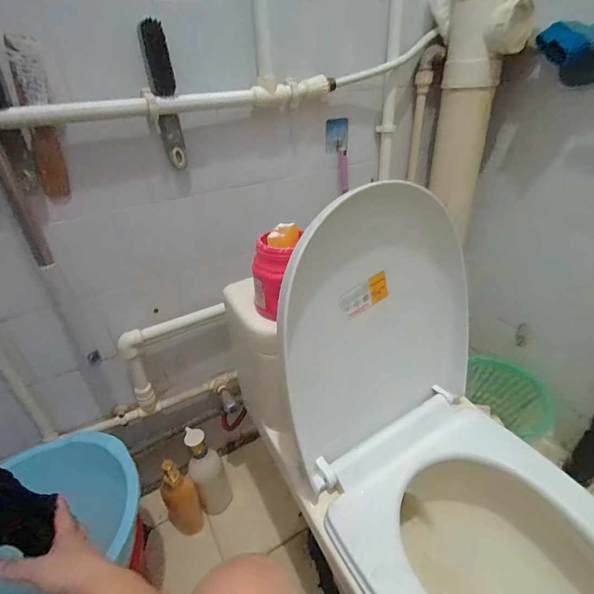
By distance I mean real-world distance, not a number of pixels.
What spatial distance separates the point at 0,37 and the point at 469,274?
1.116 meters

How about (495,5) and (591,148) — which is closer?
(495,5)

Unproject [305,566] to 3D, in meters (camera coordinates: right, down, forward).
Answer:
(0.020, 0.633, 0.828)

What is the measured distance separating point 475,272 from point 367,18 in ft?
2.312

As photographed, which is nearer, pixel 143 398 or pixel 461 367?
pixel 461 367

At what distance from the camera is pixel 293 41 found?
2.195 feet

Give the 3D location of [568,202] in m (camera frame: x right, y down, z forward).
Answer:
(0.618, -0.216, 0.807)

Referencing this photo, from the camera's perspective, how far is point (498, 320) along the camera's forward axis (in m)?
1.036

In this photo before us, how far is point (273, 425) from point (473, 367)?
2.241 ft

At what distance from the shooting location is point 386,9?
73.4 cm

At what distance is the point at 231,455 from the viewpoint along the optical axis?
3.451ft

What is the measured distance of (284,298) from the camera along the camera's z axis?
0.407 m

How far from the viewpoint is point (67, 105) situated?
1.701 ft

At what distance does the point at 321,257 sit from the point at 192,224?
40.7cm

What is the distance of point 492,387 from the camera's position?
98.9cm

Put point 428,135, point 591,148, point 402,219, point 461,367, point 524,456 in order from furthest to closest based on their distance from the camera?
point 428,135
point 591,148
point 461,367
point 524,456
point 402,219

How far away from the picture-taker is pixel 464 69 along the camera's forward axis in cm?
73.9

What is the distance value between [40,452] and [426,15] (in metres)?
1.164

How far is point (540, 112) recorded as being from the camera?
0.784 metres

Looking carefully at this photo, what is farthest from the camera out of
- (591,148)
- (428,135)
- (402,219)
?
(428,135)

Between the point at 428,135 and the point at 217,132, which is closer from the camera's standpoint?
the point at 217,132

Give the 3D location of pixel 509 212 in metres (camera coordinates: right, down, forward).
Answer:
(0.555, -0.220, 0.924)

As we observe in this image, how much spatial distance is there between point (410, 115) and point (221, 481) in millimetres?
1010
